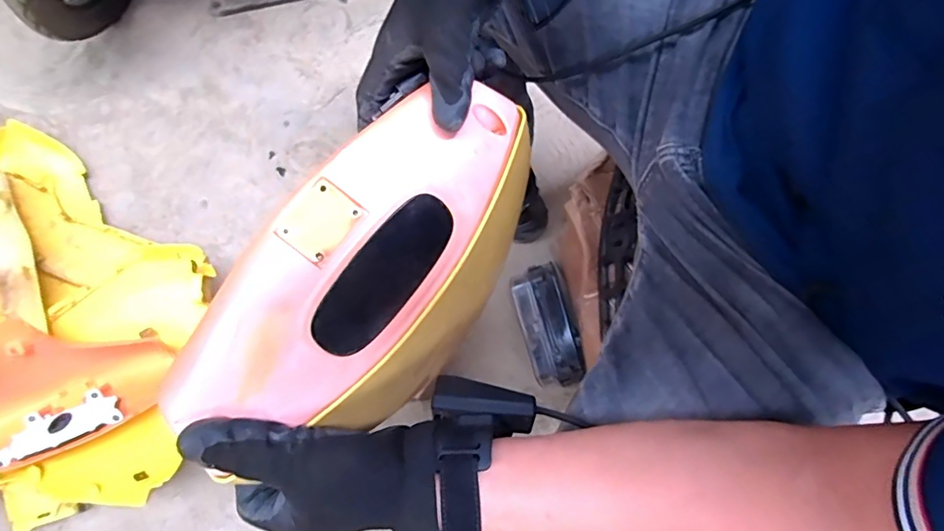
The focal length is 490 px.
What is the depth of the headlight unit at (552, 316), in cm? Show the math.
Edges: (532, 265), (566, 386)
Actual size ≈ 19.4 cm
Apparent size = √((566 - 532)² + (386 - 265)²) = 126 px
Depth = focal length × actual size / apparent size = 490 × 19.4 / 126 = 75.4 cm
